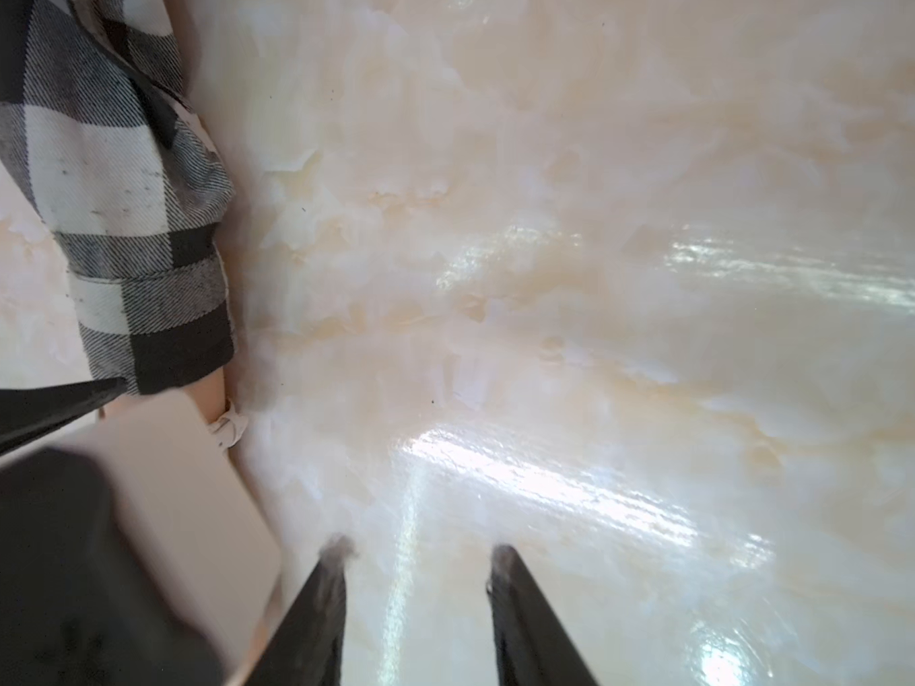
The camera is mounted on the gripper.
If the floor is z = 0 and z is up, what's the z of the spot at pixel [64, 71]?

4.8cm

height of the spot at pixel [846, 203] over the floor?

0.0cm

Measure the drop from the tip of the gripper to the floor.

7.2cm

